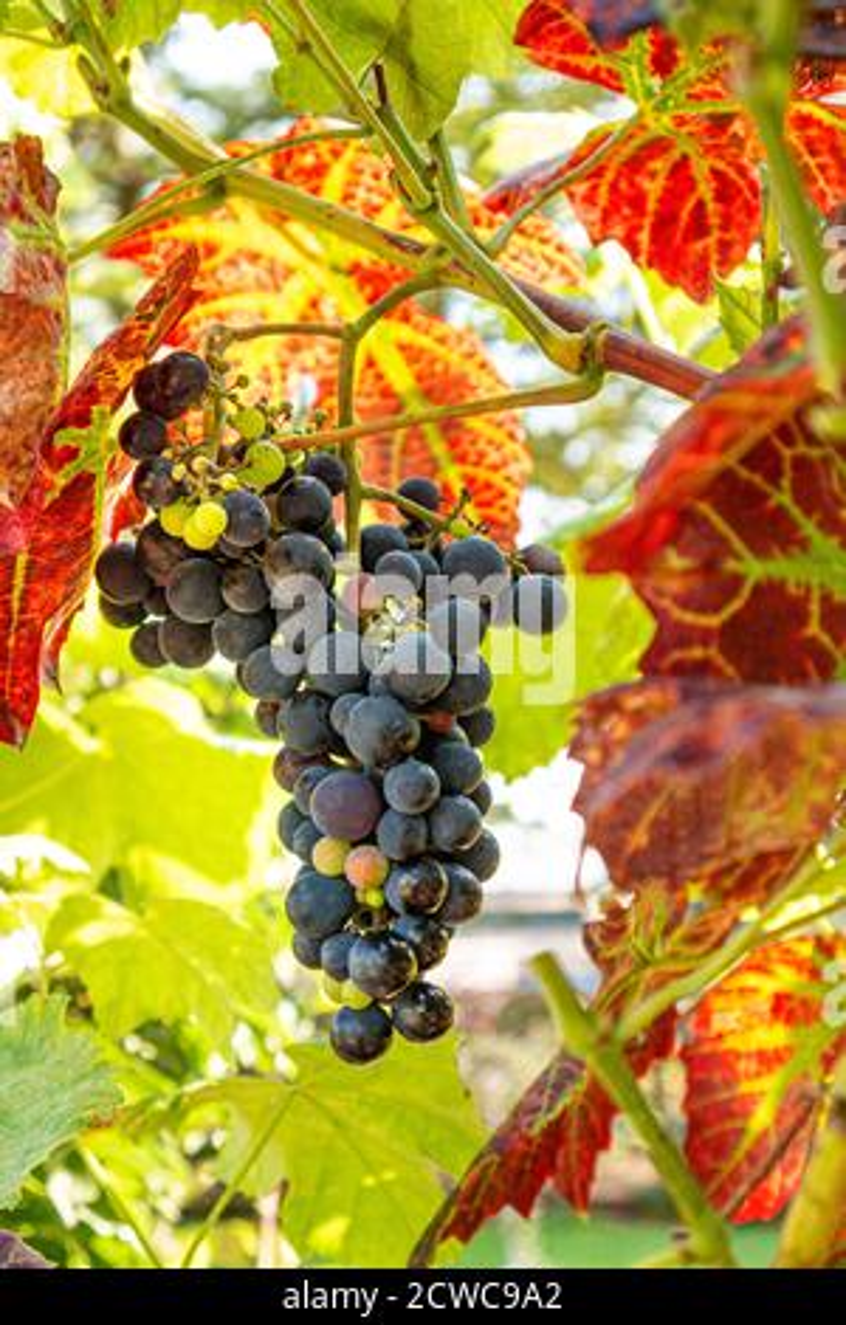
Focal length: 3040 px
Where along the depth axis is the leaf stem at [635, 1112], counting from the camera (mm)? 576 mm
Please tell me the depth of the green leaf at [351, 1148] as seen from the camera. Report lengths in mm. 977 mm
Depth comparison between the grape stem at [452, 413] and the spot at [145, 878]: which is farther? The spot at [145, 878]
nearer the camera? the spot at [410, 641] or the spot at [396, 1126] The spot at [410, 641]
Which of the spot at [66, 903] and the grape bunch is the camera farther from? The spot at [66, 903]
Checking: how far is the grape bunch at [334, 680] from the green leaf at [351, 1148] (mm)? 304 mm
